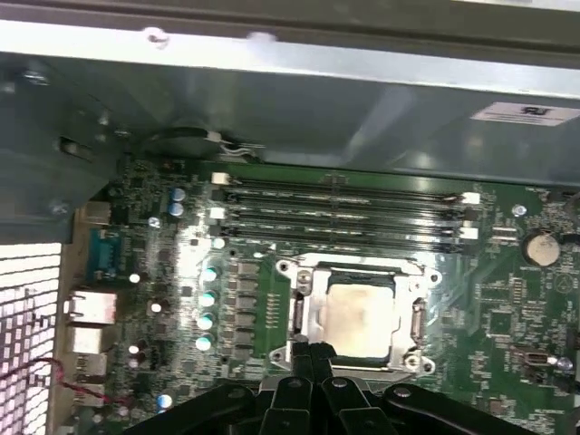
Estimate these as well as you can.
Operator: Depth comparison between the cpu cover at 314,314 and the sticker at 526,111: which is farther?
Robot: cpu cover
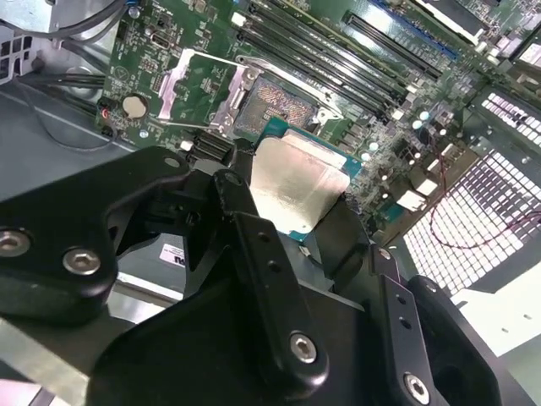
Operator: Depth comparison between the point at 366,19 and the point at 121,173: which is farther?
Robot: point at 366,19
